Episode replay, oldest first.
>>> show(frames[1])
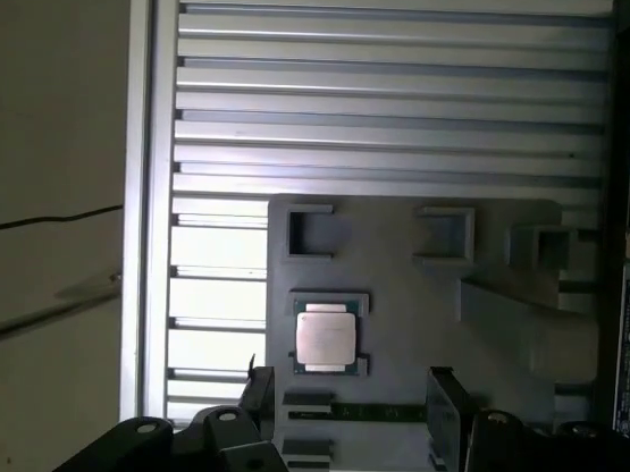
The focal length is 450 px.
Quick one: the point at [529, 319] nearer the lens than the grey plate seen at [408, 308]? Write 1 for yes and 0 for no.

1

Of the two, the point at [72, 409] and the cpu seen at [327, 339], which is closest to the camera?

The cpu seen at [327, 339] sits closer.

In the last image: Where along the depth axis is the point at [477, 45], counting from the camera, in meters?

Somewhere near 0.335 m.

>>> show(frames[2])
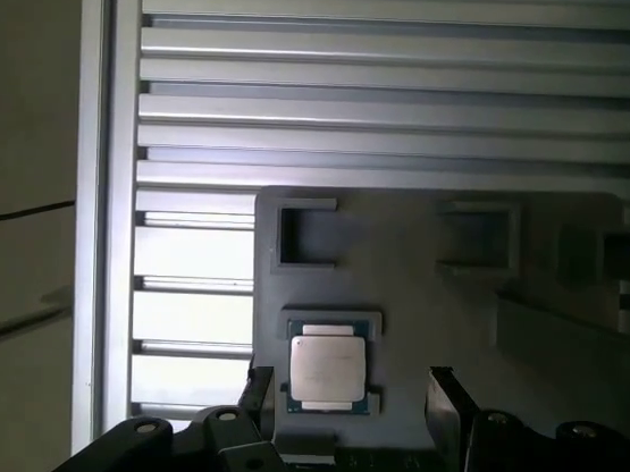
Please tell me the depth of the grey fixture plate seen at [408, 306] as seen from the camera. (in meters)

That's 0.264 m.

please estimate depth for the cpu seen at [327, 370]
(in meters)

Roughly 0.250 m from the viewpoint.

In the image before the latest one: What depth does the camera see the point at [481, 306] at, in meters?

I'd say 0.286 m.

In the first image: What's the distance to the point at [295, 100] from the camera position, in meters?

Somewhere near 0.338 m.

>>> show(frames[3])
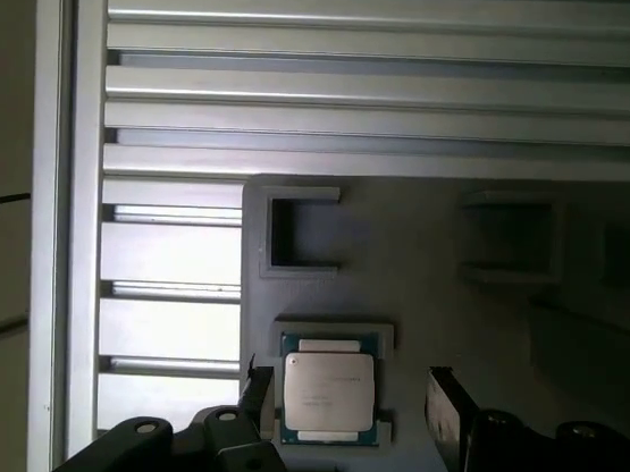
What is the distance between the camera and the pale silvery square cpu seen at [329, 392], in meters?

Estimated at 0.208 m.

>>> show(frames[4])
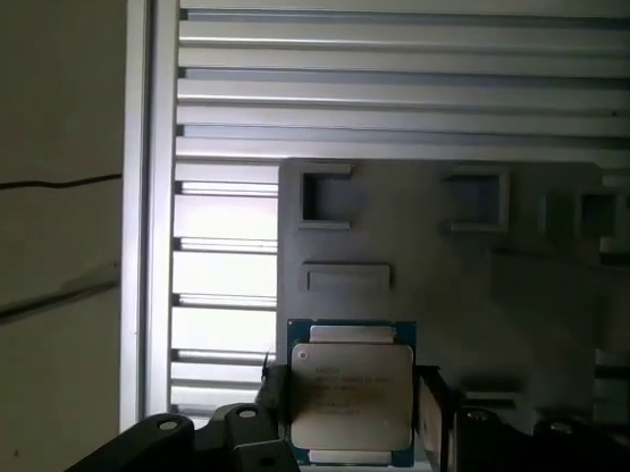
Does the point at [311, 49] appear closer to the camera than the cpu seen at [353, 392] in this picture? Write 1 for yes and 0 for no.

0

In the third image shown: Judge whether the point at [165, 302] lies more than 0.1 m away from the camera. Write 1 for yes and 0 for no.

1

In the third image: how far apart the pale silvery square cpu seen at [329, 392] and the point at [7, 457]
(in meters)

Straight line: 1.254 m.

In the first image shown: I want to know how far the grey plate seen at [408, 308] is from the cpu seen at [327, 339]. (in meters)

My estimate is 0.065 m.

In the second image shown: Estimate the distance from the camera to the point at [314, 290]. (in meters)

That's 0.264 m.

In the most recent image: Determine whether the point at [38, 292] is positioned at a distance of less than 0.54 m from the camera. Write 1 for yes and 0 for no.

0

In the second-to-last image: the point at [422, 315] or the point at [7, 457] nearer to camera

That would be the point at [422, 315].

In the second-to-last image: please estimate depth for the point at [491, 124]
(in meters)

Looks like 0.227 m.

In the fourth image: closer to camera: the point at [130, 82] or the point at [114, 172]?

Going with the point at [130, 82].

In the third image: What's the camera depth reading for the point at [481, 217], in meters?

About 0.221 m from the camera.

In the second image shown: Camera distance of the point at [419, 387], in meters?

Maybe 0.265 m.

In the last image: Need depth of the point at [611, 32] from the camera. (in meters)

Approximately 0.300 m.

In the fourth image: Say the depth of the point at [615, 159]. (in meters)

0.303 m, roughly.

